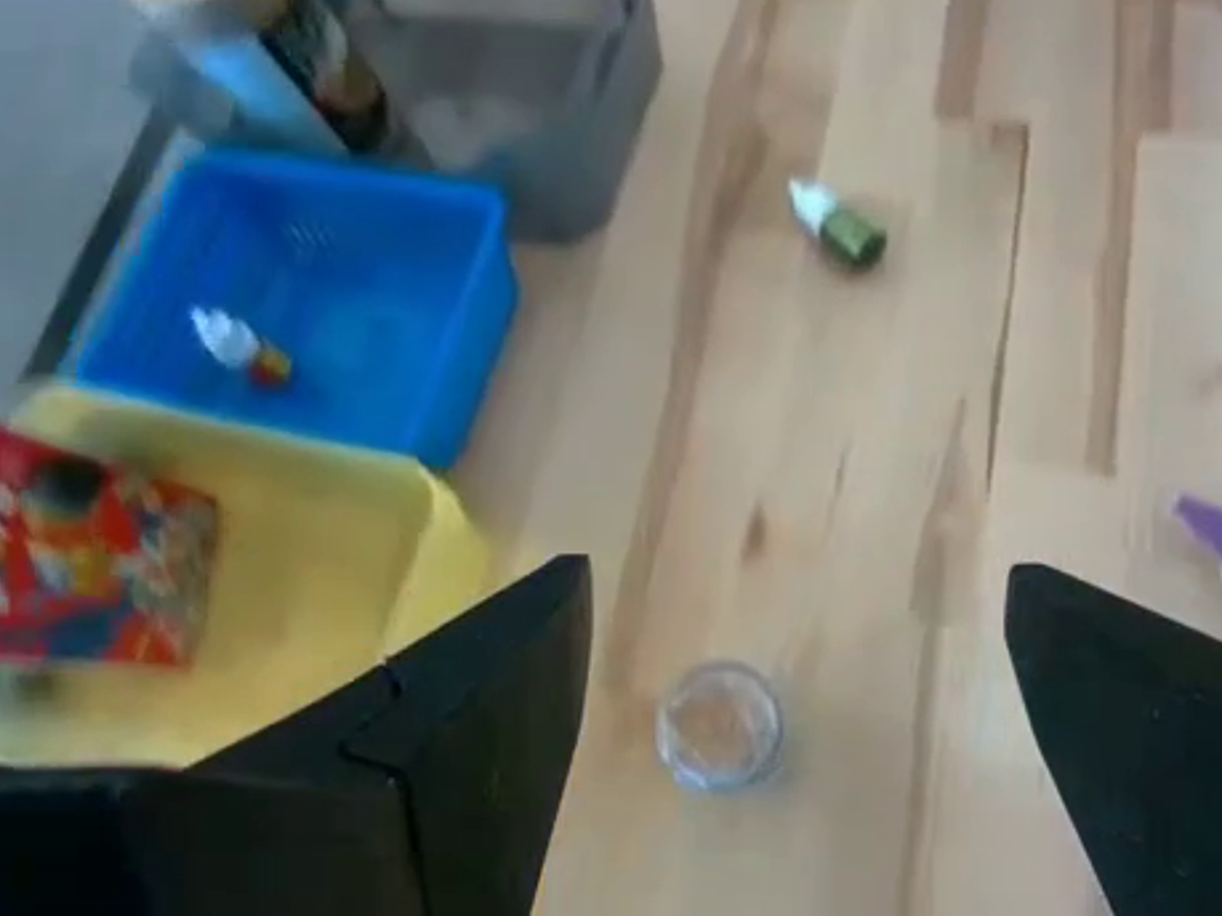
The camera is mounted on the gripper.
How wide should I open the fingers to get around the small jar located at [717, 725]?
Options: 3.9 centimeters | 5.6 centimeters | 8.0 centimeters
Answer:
3.9 centimeters
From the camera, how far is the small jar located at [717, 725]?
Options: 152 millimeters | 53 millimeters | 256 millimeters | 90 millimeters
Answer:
256 millimeters
